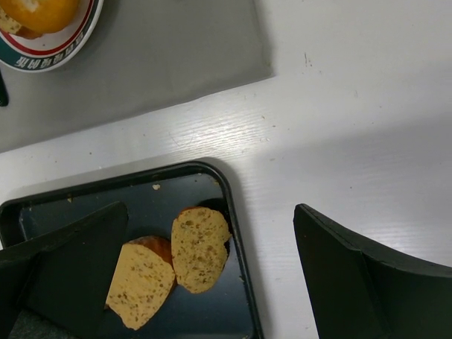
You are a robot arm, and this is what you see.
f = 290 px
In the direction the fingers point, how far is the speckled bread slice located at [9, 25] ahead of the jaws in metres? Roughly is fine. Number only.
0.25
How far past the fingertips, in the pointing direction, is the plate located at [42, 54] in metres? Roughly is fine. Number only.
0.24
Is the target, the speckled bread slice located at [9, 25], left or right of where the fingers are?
left
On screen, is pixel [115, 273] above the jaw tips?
Nope
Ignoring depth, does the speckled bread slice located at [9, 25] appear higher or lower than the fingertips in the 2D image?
Higher
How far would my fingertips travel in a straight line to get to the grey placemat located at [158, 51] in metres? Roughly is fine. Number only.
0.22
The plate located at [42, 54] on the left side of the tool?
Yep
